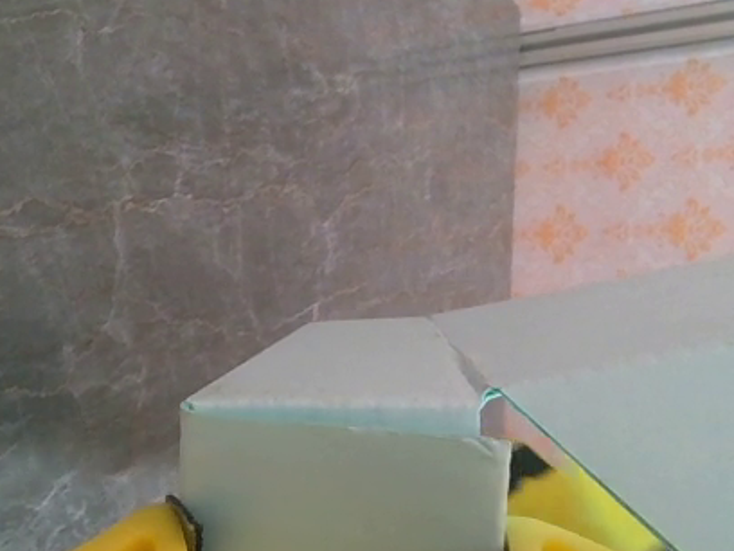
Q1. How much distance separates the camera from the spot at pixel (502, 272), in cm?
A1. 67.2cm.

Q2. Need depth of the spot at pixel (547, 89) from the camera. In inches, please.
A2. 30.4in or so.

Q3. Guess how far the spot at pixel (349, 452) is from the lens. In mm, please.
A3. Close to 76mm.

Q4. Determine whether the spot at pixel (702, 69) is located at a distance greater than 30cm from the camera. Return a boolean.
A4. true

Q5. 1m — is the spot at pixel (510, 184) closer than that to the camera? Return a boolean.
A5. true

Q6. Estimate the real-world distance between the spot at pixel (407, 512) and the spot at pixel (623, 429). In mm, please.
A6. Just about 25mm.

